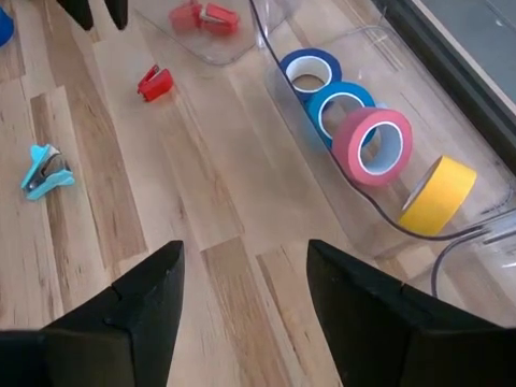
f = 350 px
If you had to nudge the yellow tape roll out of the gripper's reach, which direction, right or left, in the camera frame would you nudge it?
right
In the unaltered camera image, is the yellow tape roll to the left or right of the gripper?
right
